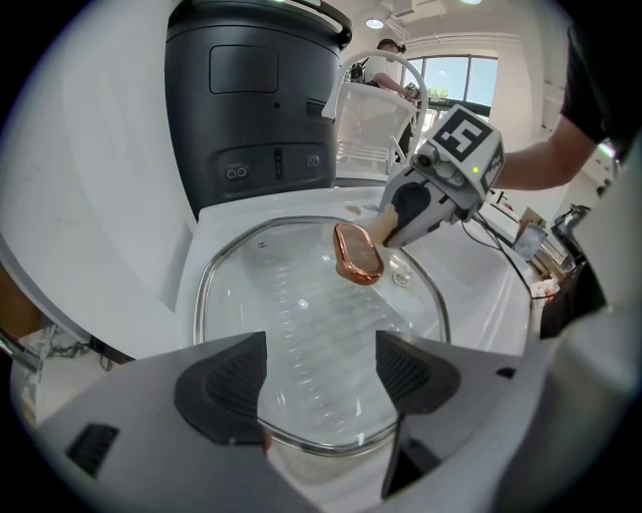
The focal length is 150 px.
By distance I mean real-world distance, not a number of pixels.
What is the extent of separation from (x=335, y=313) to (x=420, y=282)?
0.497 ft

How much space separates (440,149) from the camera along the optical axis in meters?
0.126

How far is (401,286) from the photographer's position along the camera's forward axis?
229mm

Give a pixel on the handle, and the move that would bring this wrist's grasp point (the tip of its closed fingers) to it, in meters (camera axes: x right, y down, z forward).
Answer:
(358, 253), offset (0.023, -0.055, 0.014)

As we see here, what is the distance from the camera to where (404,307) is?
203 mm

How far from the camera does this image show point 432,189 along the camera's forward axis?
158mm

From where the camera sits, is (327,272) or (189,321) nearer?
(189,321)

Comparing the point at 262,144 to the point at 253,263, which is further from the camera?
the point at 262,144

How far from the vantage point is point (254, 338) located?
7.7cm

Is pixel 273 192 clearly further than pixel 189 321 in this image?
Yes

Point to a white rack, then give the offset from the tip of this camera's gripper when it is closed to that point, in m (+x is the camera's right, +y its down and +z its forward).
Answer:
(376, 121), offset (0.278, -0.761, 0.499)

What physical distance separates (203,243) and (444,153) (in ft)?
1.137

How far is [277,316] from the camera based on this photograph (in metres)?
0.178

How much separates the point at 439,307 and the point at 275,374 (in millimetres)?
223

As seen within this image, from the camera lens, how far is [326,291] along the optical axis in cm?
22.4

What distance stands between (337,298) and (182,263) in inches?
10.20

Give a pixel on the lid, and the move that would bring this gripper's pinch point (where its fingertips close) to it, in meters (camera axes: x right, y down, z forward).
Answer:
(302, 322), offset (-0.033, 0.030, 0.068)

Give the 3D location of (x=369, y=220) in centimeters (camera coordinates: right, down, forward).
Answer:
(10.7, -7.9, 32.6)

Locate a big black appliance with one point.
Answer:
(256,101)

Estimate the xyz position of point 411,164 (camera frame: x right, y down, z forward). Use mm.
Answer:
(127, -129, 176)

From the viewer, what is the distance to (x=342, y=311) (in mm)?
198
